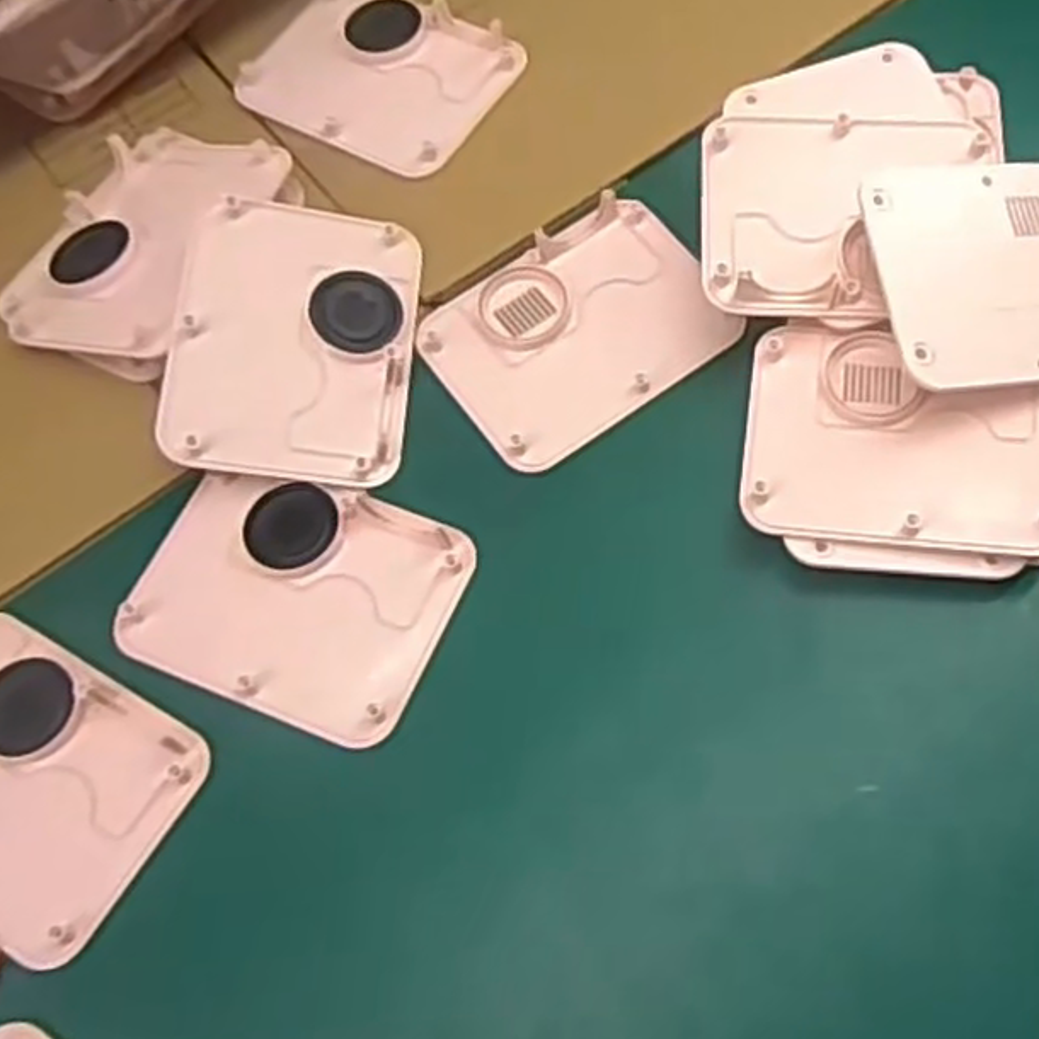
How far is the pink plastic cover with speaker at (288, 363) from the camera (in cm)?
50.2
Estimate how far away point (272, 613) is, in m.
0.469
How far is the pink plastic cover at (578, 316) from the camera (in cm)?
52.1
